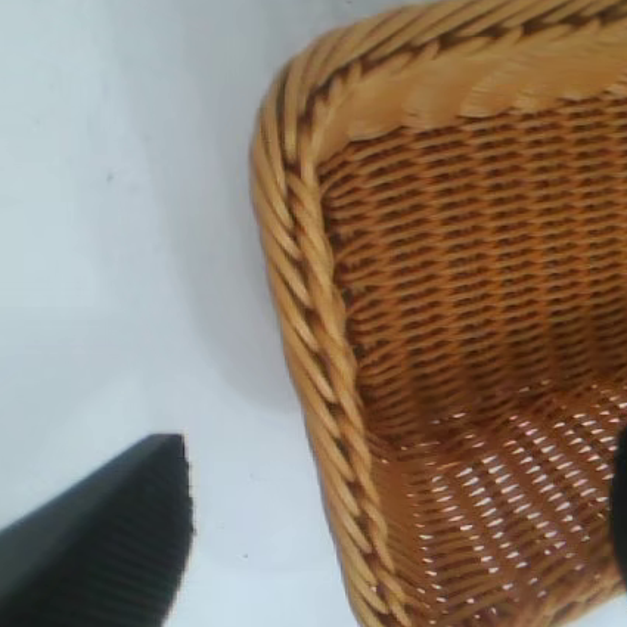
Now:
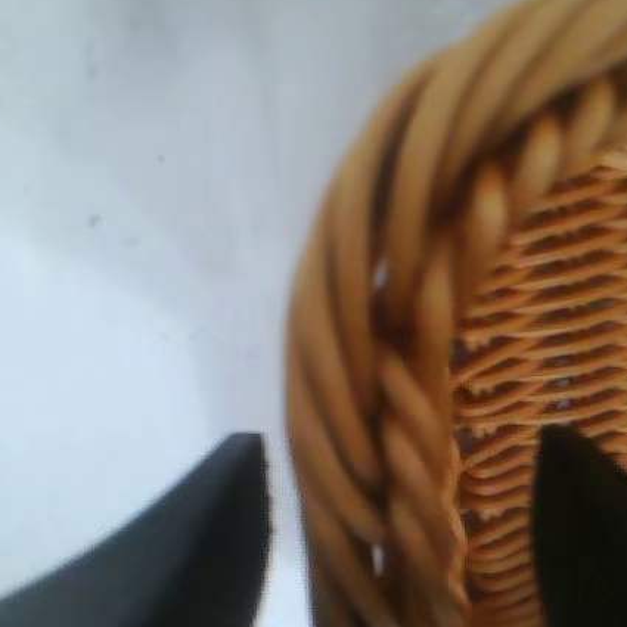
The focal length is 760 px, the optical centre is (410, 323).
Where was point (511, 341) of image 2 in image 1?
[366, 233]
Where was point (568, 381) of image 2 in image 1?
[403, 256]
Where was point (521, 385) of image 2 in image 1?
[376, 261]
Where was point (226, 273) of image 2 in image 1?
[191, 208]
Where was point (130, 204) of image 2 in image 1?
[131, 168]
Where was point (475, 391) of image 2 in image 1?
[349, 264]
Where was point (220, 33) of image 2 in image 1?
[176, 65]
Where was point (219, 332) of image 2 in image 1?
[189, 245]
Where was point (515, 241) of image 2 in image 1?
[360, 172]
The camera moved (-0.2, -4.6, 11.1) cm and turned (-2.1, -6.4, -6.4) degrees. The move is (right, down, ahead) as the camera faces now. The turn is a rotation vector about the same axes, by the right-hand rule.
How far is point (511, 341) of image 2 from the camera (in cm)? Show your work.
Same point in image 1: (366, 233)
Lens distortion: small
Corrected for the turn = (366, 233) rotated by (2.1, 6.4, 6.4) degrees = (463, 205)
Disparity in y = 205 - 341 = -136 px
Pixels from centre = 205 - 323 = -118 px
Depth = (focal length × move down - pixels from centre × move ahead) / disparity = (760 × (-4.6) - (-118) × 11.1) / (-136) = (-3496 - (-1309.8)) / (-136) = -2186.2 / (-136) = 16.1 cm
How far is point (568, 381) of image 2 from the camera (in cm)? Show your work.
Same point in image 1: (403, 256)
Lens distortion: small
Corrected for the turn = (403, 256) rotated by (2.1, 6.4, 6.4) degrees = (497, 232)
Disparity in y = 232 - 381 = -149 px
Pixels from centre = 232 - 323 = -91 px
Depth = (focal length × move down - pixels from centre × move ahead) / disparity = (760 × (-4.6) - (-91) × 11.1) / (-149) = (-3496 - (-1010.1)) / (-149) = -2485.9 / (-149) = 16.7 cm
